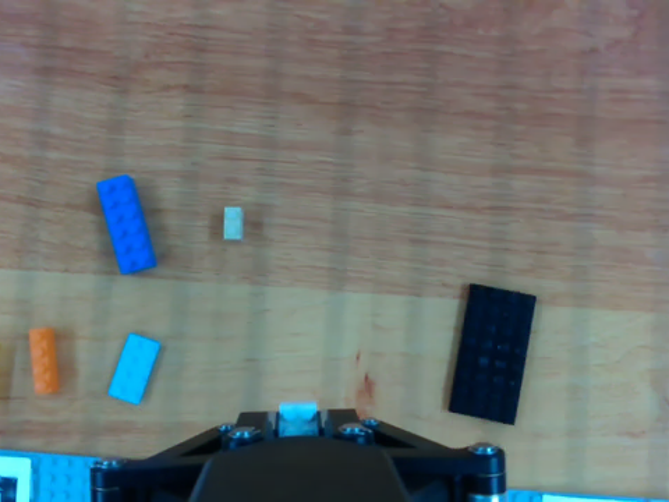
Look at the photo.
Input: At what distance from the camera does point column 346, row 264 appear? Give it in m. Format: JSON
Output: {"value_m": 0.321}
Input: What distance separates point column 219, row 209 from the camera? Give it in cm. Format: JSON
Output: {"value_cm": 32.2}
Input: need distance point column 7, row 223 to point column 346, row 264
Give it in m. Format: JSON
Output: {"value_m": 0.177}
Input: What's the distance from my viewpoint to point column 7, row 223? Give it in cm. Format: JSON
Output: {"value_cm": 32.1}
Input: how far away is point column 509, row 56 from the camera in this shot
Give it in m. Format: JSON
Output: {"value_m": 0.329}
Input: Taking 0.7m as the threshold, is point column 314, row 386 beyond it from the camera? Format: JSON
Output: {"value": false}
